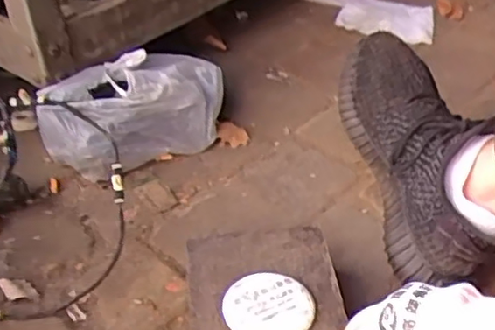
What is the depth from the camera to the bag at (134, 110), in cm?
65.6
